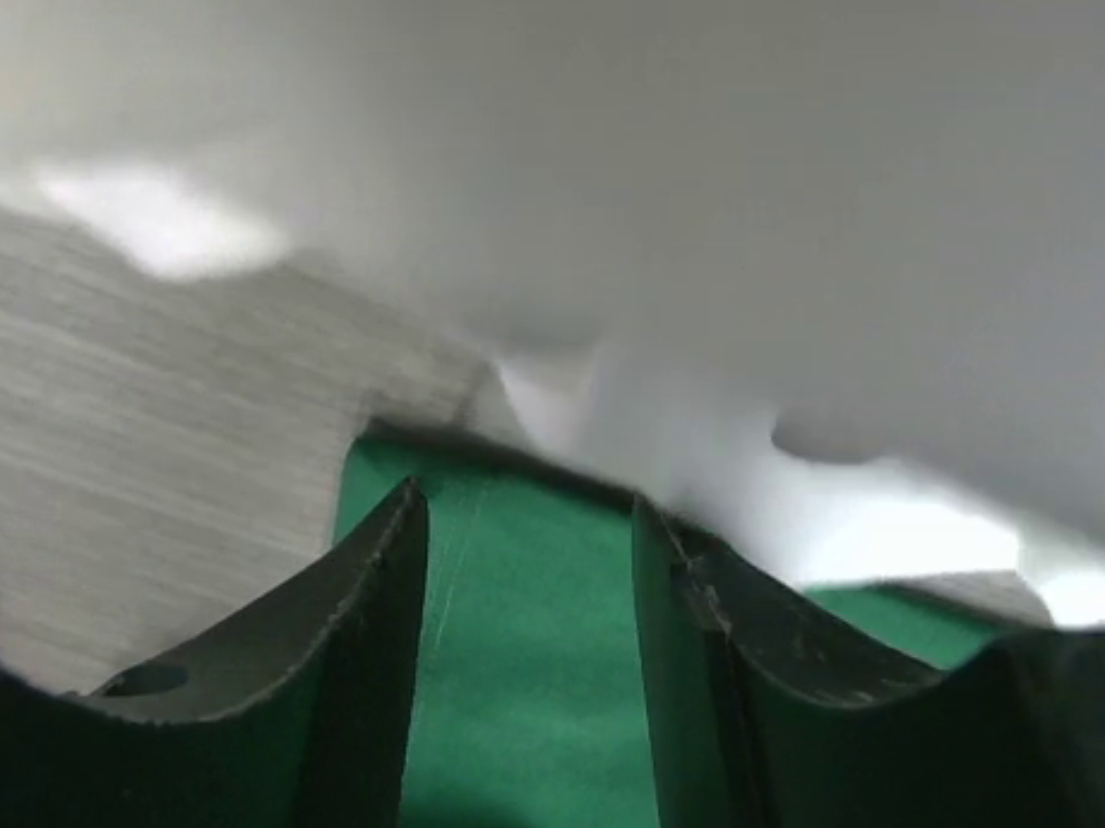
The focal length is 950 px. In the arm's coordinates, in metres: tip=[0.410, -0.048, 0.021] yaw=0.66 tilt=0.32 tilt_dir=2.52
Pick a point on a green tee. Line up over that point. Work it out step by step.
Green tee: pixel (534, 766)
Going straight down, the gripper lands at: (540, 472)
Offset right in the picture ≈ 0.000 m
Offset up in the picture ≈ -0.071 m
Picture right, in the arm's axes = (cos(yaw), sin(yaw)) = (cos(0.66), sin(0.66)) = (0.790, 0.613)
Picture up, in the arm's axes = (-sin(yaw), cos(yaw)) = (-0.613, 0.790)
Move = offset right × picture right + offset up × picture up = 0.000 × (0.790, 0.613) + (-0.071) × (-0.613, 0.790) = (0.044, -0.056) m
New position = tip + move = (0.410, -0.048) + (0.044, -0.056) = (0.454, -0.104) m
Distance to move = √(0.044² + (-0.056)²) = 0.071 m
Lined up to begin with (within 0.02 m)? 0.071 ≥ 0.02, so no
